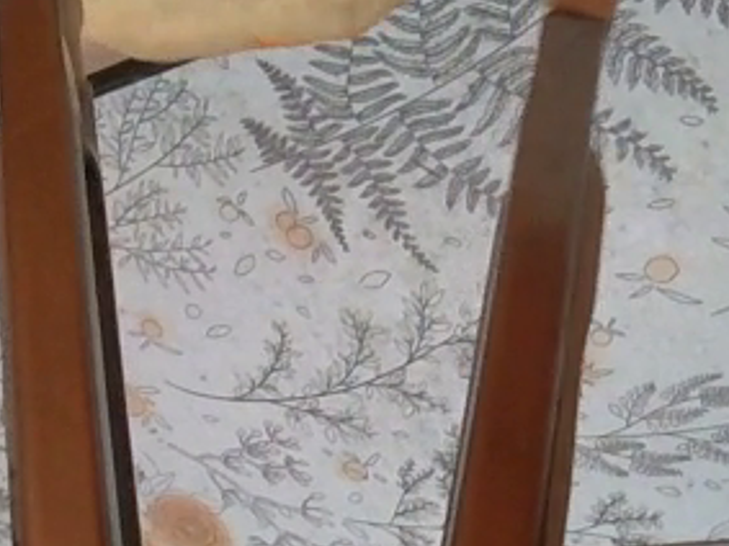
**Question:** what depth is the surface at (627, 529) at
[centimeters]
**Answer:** Approx. 32.4 centimeters

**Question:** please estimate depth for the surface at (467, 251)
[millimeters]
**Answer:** Approx. 294 millimeters

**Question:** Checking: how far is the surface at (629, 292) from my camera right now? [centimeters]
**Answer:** Approx. 28.1 centimeters

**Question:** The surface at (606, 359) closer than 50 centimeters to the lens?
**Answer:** Yes

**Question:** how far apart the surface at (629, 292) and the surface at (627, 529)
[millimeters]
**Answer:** Approx. 89 millimeters

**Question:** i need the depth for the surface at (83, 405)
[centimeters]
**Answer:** Approx. 8.0 centimeters

